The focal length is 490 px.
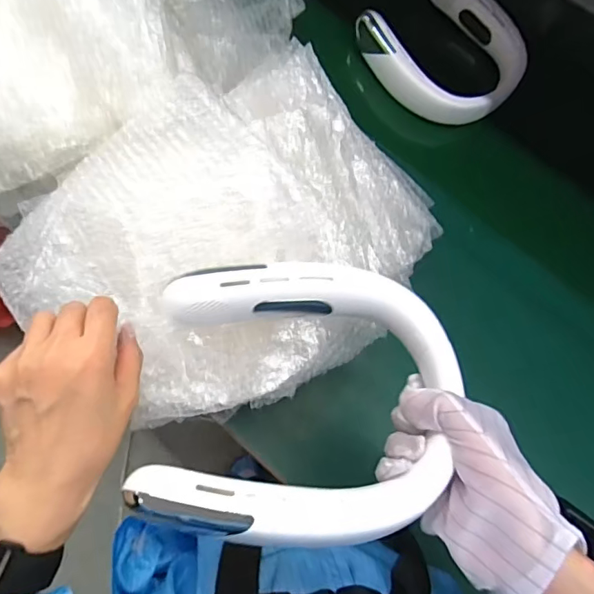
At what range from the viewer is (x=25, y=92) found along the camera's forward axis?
0.445 m

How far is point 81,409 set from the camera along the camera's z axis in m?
0.273

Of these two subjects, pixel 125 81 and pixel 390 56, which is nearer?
pixel 125 81

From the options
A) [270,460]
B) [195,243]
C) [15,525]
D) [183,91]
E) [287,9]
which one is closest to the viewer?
[15,525]

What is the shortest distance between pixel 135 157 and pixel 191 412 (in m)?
0.224

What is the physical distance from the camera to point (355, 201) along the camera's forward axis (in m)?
0.450

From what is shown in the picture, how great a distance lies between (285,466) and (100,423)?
26.5 centimetres

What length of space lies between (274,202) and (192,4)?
31.4 centimetres

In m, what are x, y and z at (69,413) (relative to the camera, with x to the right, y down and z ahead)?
(-0.130, 0.067, 0.269)

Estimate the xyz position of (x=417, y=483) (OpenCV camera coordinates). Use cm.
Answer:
(6.8, 10.6, 28.2)

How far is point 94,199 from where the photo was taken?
0.397 meters

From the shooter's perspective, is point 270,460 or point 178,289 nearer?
point 178,289

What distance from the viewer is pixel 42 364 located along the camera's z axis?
0.877 feet

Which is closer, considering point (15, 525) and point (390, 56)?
point (15, 525)

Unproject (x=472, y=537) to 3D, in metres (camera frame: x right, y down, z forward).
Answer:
(0.092, 0.127, 0.263)

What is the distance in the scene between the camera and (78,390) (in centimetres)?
27.3

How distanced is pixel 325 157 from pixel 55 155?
10.57 inches

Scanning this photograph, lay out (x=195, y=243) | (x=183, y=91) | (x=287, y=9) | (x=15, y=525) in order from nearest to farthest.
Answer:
1. (x=15, y=525)
2. (x=195, y=243)
3. (x=183, y=91)
4. (x=287, y=9)

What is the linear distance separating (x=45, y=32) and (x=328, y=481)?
0.524 m

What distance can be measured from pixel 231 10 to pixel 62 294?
0.398 m

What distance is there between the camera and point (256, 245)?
1.341ft

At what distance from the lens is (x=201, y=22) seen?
54.6 cm

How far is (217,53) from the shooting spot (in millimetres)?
537
